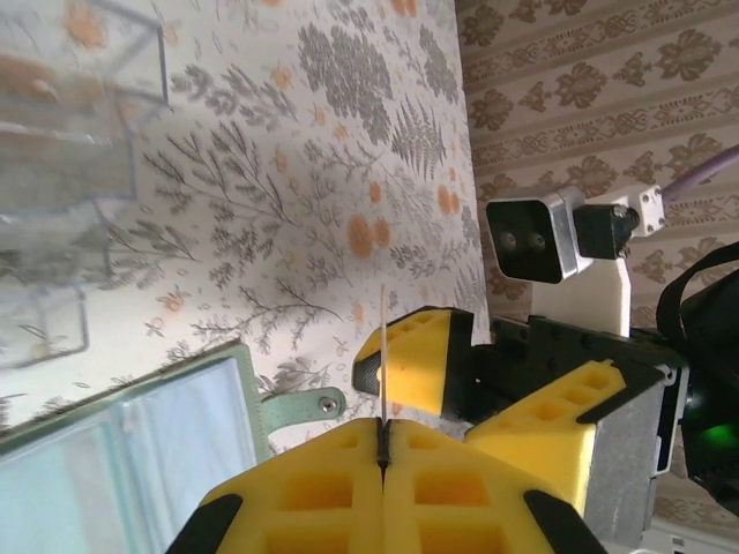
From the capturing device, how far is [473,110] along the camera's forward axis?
2.490ft

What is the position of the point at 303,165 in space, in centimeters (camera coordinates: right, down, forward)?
(-5.3, -8.4, 33.7)

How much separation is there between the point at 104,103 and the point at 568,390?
23.7cm

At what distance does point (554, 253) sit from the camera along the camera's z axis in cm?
18.4

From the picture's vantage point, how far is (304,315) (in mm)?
324

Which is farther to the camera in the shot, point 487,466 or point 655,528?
point 655,528

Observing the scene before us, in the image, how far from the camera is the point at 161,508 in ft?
0.70

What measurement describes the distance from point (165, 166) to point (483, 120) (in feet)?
2.06

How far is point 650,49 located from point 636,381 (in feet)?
2.17

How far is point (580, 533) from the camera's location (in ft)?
0.18

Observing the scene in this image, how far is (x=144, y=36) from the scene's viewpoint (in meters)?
0.23

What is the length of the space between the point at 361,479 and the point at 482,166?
746 mm

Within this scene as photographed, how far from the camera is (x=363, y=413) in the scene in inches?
14.89

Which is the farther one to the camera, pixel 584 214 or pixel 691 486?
pixel 691 486

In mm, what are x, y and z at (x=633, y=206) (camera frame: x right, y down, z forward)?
(111, -31, 191)

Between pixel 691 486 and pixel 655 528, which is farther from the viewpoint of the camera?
pixel 691 486

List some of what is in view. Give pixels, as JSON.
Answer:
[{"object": "clear tray", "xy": [57, 172]}]

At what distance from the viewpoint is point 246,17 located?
298 mm
